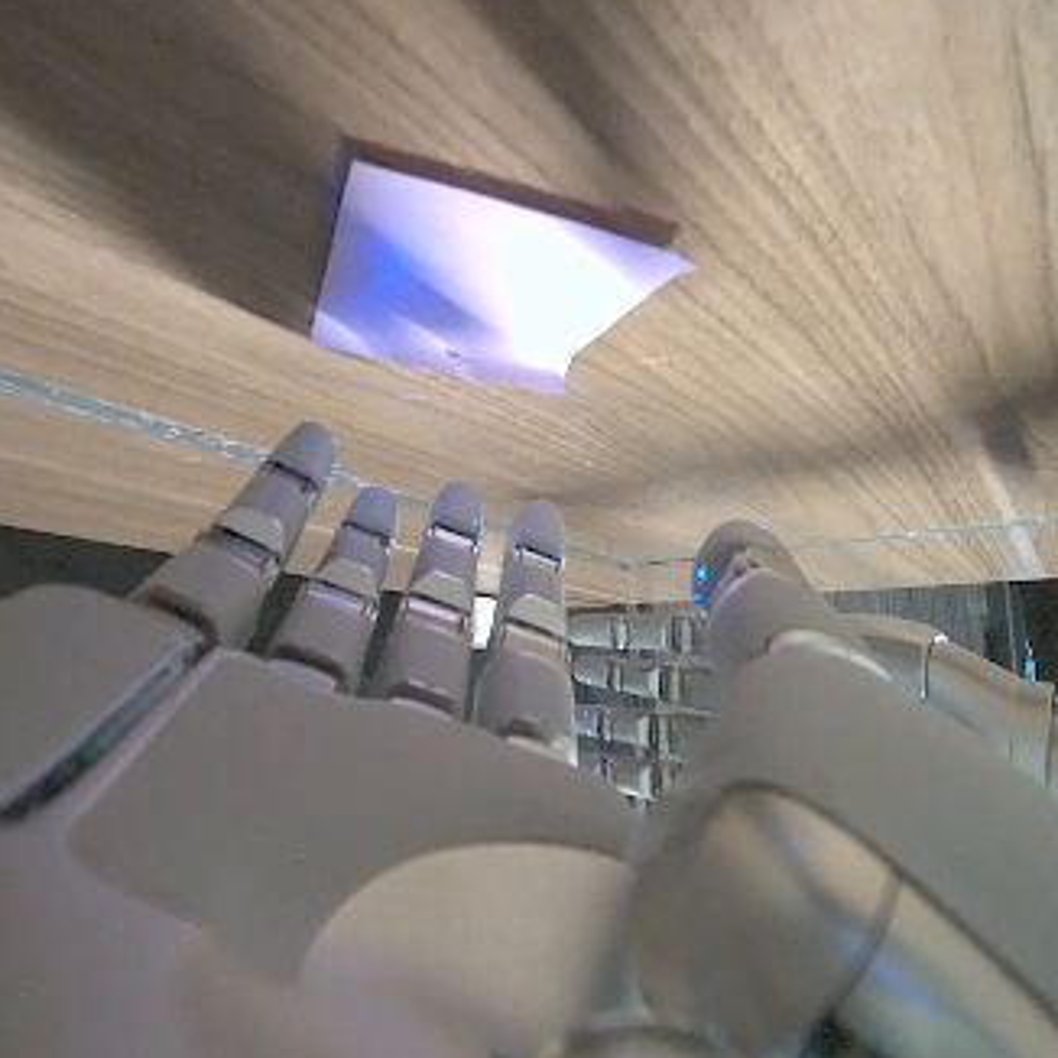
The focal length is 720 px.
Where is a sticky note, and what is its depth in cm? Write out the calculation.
Position in the image: (478, 270)
Endpoints: (330, 240), (618, 317)
Apparent size = √((618 − 330)² + (317 − 240)²) = 298 px
Real size ≈ 7.5 cm
Depth = focal length × real size / apparent size = 720 × 7.5 / 298 = 18.1 cm
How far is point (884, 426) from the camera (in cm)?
25.4
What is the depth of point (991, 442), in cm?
26.7
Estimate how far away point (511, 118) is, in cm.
12.8
